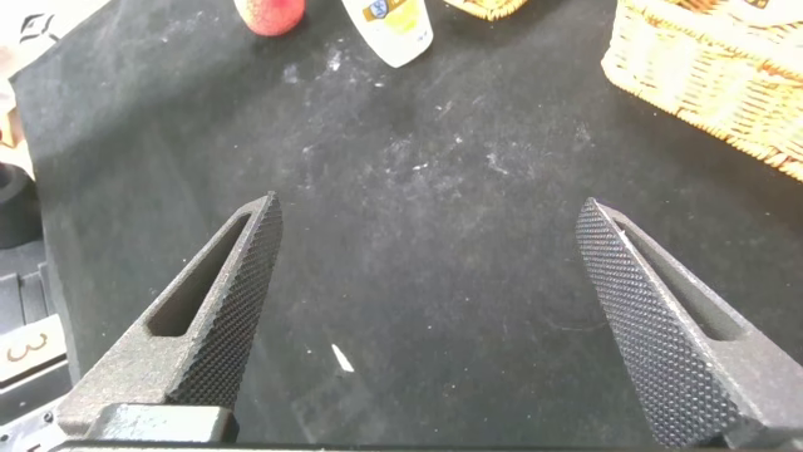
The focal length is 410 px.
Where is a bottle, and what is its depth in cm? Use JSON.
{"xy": [392, 20], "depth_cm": 32.7}
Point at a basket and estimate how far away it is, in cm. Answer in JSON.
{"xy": [704, 55], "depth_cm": 22.0}
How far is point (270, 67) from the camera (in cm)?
42.4
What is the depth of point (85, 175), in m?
0.45
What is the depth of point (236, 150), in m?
0.39
